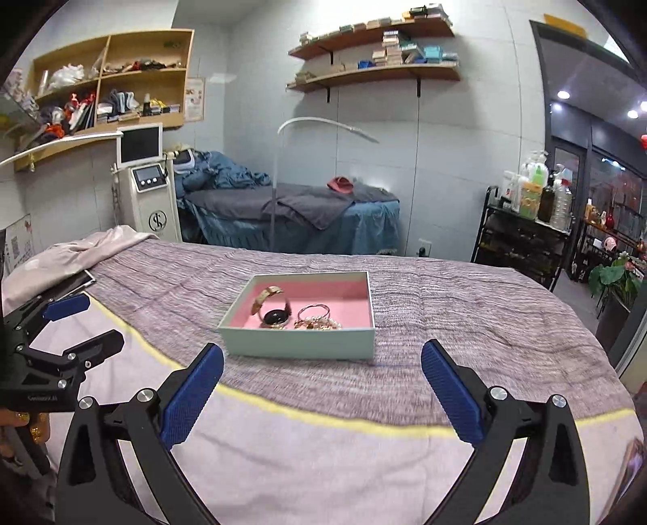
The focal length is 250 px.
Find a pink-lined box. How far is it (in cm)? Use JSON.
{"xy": [344, 292], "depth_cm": 41.8}
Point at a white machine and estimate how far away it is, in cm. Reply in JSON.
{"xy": [142, 185], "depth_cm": 114.6}
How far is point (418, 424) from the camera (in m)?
0.195
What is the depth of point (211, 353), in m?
0.097
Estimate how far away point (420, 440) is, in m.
0.177
